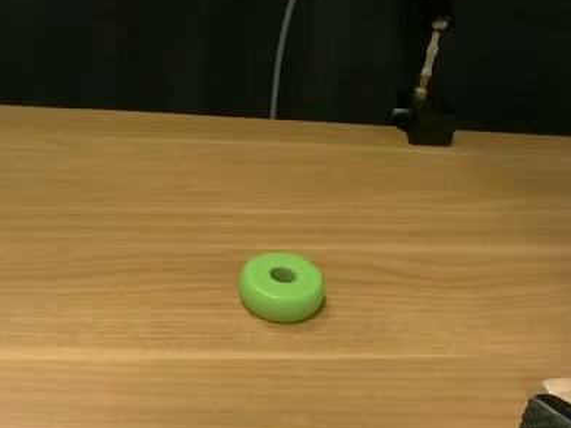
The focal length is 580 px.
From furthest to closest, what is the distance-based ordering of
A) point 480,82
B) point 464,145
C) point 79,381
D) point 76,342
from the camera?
point 480,82
point 464,145
point 76,342
point 79,381

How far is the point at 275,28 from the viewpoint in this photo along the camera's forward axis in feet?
2.129

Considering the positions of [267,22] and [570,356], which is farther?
[267,22]

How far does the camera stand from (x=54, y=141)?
0.514 m

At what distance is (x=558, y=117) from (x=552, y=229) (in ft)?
1.090

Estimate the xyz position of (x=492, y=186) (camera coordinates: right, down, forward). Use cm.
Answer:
(19.0, -2.5, 54.5)

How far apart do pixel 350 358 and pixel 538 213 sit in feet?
0.894

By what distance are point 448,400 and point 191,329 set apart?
0.146 metres

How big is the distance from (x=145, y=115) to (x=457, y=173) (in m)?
0.317

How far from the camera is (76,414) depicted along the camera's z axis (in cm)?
26.4

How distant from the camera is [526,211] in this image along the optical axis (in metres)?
0.512

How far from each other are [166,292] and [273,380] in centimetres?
9.3

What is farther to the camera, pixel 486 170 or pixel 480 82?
pixel 480 82

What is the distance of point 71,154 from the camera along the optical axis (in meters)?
0.495

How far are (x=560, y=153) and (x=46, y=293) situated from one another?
1.795 ft

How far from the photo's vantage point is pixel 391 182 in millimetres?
528

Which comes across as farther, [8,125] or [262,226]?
[8,125]

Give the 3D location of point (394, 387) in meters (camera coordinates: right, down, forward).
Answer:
(0.058, 0.093, 0.309)

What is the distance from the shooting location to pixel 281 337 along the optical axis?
13.03 inches

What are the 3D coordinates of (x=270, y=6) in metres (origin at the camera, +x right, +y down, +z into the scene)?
(-0.018, -0.227, 0.637)

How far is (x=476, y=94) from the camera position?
0.729 metres

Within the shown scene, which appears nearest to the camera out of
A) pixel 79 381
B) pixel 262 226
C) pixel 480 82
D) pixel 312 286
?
pixel 79 381

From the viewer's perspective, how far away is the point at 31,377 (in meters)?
0.278
